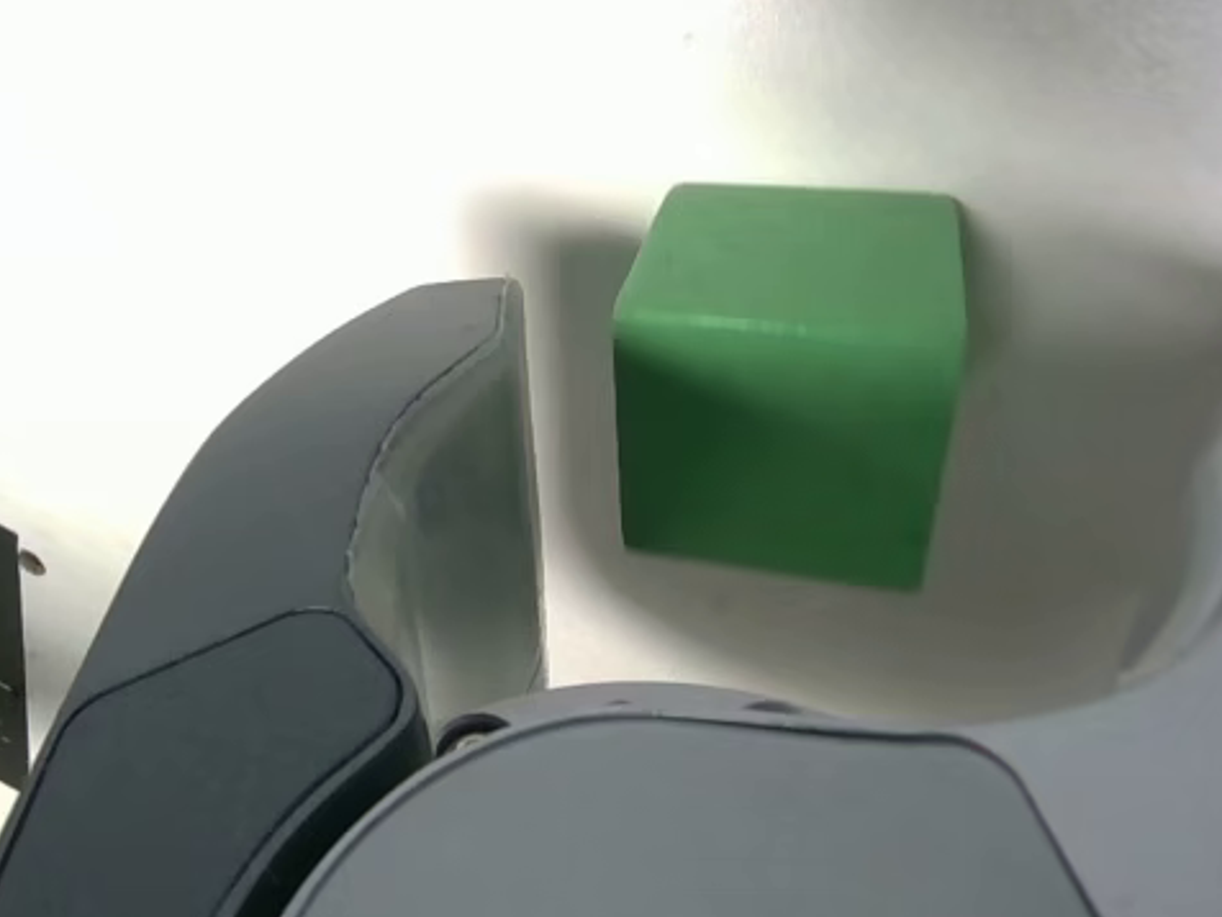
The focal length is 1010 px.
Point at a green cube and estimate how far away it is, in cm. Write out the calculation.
Pixel: (789, 317)
Edges: (613, 374), (957, 394)
Apparent size = √((957 - 613)² + (394 - 374)²) = 345 px
Physical size ≈ 3.9 cm
Depth = focal length · physical size / apparent size = 1010 · 3.9 / 345 = 11.4 cm
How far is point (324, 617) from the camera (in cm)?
7.6
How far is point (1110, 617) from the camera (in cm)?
16.9
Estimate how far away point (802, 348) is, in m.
0.115
